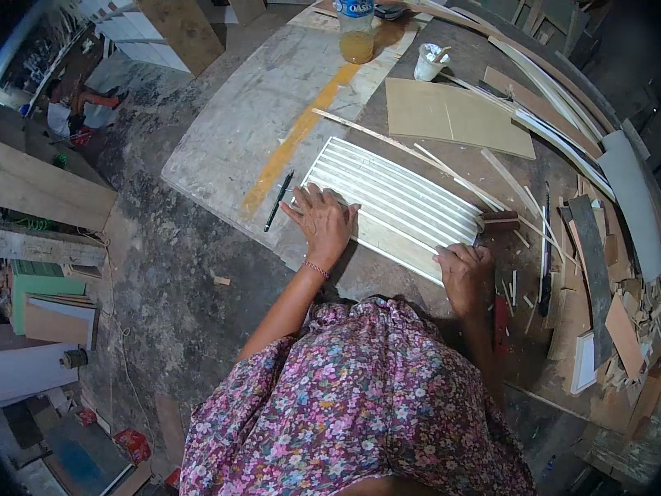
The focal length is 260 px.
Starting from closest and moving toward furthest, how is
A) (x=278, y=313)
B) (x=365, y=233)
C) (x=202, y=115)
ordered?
1. (x=278, y=313)
2. (x=365, y=233)
3. (x=202, y=115)

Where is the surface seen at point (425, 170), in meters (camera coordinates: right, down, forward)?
(0.185, -0.154, 0.459)

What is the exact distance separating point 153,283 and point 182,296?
31.7cm

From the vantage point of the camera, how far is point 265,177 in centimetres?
54.1

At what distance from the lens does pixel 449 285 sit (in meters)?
0.370

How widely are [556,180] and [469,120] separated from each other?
0.289 meters

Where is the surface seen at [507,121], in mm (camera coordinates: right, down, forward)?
(426, -310, 447)

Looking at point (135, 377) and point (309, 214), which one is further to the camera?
point (135, 377)

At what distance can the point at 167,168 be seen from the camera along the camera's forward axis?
57.6 cm

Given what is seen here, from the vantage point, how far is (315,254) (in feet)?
1.273

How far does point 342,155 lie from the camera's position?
467 mm

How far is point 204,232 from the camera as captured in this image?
146.2 cm

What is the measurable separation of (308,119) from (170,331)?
1.633 metres

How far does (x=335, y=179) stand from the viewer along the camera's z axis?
0.465 m

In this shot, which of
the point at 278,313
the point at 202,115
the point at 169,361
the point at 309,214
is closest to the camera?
the point at 278,313

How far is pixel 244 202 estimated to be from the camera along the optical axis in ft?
1.762

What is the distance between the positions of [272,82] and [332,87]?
6.73 inches

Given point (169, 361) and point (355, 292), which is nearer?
point (355, 292)

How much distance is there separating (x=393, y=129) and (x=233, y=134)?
387mm

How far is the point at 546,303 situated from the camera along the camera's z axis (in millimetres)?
389

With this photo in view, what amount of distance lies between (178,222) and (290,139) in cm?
132.9

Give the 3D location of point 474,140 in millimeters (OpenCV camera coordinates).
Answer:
(314, -237, 455)

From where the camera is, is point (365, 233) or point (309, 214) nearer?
point (309, 214)
